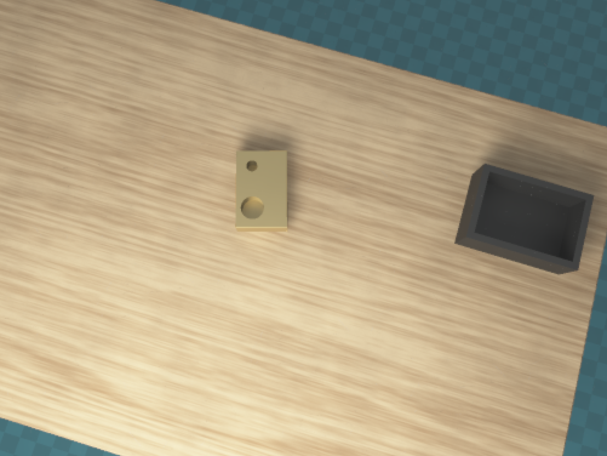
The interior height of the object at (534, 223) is 0.037 m.
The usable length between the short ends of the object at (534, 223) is 0.105 m.
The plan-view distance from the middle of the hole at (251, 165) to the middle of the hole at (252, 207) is 0.047 m.
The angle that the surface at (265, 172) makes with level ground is 0 deg.
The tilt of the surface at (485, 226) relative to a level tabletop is 0 deg.
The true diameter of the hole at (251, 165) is 0.012 m.
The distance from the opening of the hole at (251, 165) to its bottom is 0.016 m.
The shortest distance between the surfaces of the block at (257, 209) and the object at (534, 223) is 0.186 m.
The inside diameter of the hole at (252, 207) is 0.025 m.
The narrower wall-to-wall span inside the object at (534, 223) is 0.069 m.
